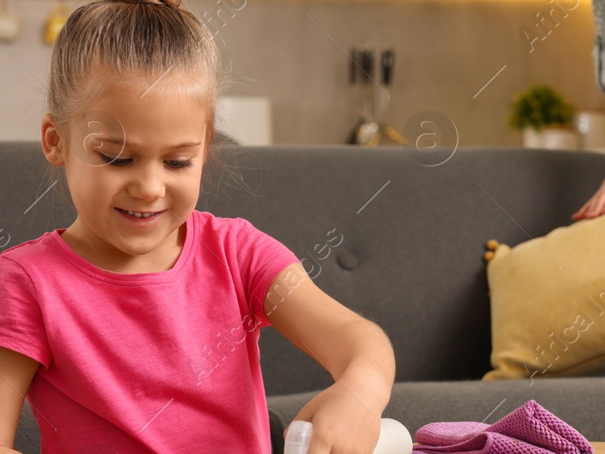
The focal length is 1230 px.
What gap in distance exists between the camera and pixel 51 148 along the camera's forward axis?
3.60ft

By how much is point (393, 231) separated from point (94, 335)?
119 cm

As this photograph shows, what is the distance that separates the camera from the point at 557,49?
4.85 metres

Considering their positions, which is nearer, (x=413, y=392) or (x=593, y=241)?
(x=413, y=392)

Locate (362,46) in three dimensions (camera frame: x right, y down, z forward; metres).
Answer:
(0.22, -0.66, 4.60)

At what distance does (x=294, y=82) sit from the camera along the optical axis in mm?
4544

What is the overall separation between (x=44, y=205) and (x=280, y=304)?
39.1 inches

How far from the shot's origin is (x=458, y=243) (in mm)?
2190

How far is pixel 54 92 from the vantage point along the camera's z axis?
3.58 ft

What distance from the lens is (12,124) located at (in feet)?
13.8

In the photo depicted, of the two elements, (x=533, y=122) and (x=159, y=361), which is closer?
(x=159, y=361)

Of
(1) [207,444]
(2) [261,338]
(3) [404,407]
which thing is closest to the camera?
(1) [207,444]

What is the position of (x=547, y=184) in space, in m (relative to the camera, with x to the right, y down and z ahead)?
(0.45, -0.08, 2.29)

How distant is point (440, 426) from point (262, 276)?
0.23 meters

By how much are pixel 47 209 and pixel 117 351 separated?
1009 millimetres

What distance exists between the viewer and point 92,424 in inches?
41.0

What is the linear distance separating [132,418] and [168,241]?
0.57 ft

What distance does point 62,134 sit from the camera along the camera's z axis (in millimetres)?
1082

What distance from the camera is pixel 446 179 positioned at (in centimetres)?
223

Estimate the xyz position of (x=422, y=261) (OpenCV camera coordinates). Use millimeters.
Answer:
(209, 60, 2164)

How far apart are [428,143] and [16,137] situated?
1868 millimetres

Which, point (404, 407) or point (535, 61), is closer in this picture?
point (404, 407)

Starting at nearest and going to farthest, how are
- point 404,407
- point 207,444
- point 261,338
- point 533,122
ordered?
point 207,444
point 404,407
point 261,338
point 533,122
